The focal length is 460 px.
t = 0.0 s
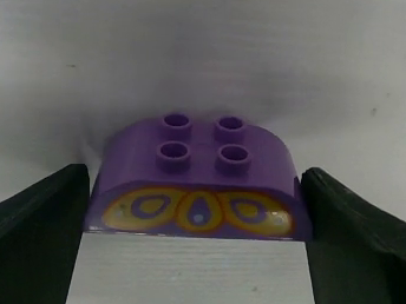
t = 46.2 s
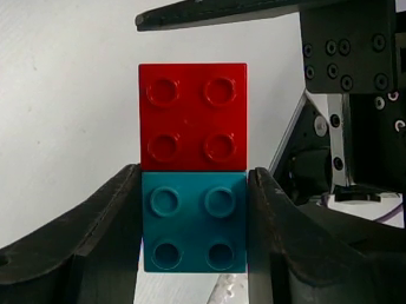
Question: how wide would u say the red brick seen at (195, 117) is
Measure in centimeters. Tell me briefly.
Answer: Around 3.0 cm, I'd say.

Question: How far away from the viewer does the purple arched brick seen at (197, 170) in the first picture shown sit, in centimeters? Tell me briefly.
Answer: Looks like 12.2 cm.

